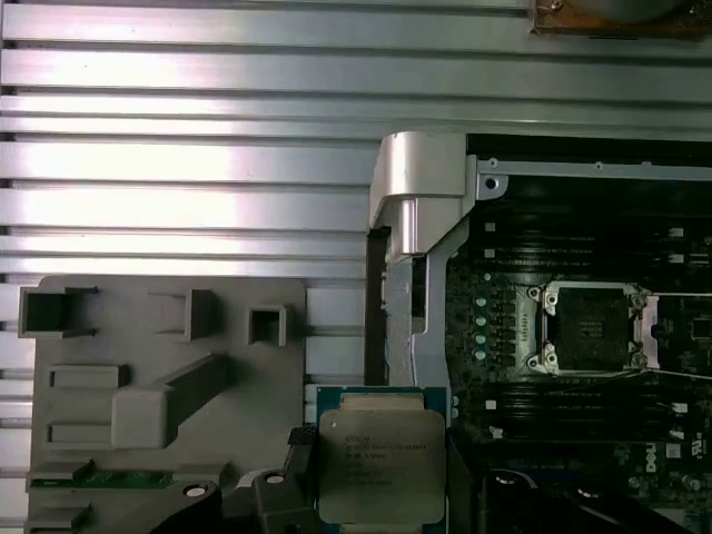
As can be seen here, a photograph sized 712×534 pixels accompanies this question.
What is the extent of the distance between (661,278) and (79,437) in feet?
1.579

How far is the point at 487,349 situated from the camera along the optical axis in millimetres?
349

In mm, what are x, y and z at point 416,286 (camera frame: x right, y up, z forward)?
(31, -7, 216)

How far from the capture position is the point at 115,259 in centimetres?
36.7

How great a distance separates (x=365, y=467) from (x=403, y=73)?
0.332 m

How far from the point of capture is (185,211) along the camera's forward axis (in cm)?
37.0

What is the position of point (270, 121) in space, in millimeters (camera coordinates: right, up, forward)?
(-70, 127, 375)

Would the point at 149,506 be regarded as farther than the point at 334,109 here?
No

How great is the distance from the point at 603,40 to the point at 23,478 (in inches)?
24.22

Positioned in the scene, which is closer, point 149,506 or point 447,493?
point 149,506

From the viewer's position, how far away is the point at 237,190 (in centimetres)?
37.2

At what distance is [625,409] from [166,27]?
0.495 m

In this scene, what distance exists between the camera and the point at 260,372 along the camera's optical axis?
0.359m

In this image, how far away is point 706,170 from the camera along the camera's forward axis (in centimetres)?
20.5

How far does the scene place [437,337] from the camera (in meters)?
0.214

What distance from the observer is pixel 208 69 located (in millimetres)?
375

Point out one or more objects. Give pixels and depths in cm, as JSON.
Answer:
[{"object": "cpu", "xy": [378, 468], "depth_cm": 14.7}]

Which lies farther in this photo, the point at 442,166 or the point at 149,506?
the point at 442,166
